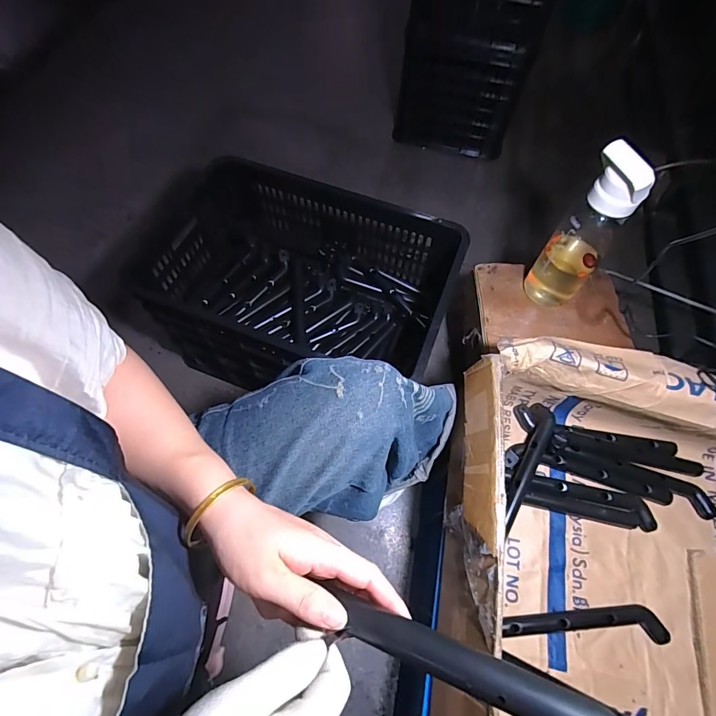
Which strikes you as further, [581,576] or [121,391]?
[581,576]

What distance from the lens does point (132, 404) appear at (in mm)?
332

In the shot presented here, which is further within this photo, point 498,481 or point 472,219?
point 472,219

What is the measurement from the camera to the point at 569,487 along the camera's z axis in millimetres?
587

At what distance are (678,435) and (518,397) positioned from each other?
0.796ft

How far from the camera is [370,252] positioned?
2.885 ft

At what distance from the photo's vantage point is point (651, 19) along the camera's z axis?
1.165 meters

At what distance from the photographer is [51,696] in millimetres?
198

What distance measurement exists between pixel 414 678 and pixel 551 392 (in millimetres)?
541

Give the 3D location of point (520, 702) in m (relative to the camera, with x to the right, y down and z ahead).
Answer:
(0.089, 0.190, 0.218)

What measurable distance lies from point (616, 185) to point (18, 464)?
0.677m

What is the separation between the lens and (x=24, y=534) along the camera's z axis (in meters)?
0.180

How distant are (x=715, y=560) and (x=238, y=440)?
0.670 metres

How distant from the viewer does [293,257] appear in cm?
85.1

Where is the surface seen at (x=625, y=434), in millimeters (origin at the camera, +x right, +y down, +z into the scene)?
(422, 121, 623)

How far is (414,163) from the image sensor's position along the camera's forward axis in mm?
1302

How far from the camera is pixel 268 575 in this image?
0.261 metres

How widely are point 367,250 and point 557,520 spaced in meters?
0.626

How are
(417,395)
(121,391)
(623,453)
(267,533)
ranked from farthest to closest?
(623,453)
(417,395)
(121,391)
(267,533)

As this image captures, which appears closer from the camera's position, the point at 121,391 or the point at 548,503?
the point at 121,391

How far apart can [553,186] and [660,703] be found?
1.225m

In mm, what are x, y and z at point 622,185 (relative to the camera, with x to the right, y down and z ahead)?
(353, -230, 527)

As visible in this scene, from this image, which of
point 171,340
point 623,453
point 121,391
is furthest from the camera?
point 171,340
